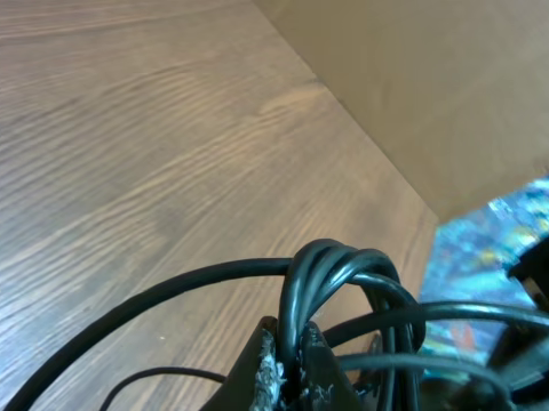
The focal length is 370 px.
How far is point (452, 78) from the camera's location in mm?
666

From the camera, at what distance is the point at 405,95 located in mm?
725

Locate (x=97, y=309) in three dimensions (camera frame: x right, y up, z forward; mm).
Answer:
(-160, -95, 346)

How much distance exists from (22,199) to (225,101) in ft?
1.055

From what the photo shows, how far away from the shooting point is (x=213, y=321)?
1.323 ft

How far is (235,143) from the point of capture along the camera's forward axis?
1.814 ft

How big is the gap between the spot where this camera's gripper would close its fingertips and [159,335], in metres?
0.308

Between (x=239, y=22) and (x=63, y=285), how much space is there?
58.2 centimetres

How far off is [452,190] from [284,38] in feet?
1.587

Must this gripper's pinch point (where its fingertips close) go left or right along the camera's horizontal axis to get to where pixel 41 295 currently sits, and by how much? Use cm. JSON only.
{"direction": "left", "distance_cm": 20.3}

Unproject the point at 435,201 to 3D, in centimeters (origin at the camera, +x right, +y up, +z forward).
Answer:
(35.5, 0.9, 80.2)

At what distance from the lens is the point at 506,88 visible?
24.83 inches

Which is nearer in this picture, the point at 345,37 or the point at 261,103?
the point at 261,103

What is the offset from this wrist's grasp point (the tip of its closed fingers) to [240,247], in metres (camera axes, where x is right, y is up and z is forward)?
(-0.046, -0.018, 0.375)

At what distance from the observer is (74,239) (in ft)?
1.188

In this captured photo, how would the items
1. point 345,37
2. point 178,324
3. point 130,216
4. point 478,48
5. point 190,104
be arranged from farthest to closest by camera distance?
point 345,37 > point 478,48 > point 190,104 > point 130,216 > point 178,324

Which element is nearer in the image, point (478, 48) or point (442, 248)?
point (478, 48)

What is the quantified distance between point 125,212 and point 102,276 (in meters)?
0.074

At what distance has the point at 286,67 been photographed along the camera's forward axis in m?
0.742

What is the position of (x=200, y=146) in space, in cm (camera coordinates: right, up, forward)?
(-9.9, 8.0, 51.0)

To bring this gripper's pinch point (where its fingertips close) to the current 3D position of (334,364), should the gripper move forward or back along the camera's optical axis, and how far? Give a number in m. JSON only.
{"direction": "back", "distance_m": 0.027}

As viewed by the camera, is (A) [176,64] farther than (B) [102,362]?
Yes

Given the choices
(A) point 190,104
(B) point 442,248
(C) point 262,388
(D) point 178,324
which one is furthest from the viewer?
(B) point 442,248

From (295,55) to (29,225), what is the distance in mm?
616

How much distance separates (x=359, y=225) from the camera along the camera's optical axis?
63.7 centimetres

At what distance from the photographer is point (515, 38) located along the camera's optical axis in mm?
590

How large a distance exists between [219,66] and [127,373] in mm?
473
